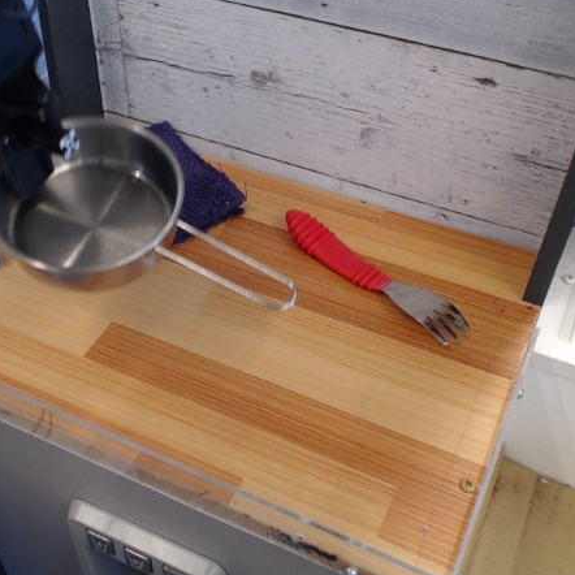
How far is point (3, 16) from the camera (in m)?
0.365
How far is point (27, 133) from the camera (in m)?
0.383
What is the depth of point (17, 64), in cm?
37.8
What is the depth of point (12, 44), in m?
0.375
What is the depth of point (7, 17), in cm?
36.7
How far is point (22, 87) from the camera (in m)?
0.364
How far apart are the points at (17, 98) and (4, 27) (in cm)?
3.7
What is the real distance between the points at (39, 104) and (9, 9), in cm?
5.1
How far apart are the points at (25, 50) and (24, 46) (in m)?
0.002
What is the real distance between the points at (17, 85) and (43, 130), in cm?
2.3
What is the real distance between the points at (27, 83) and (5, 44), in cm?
2.4
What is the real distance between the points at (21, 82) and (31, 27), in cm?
3.3
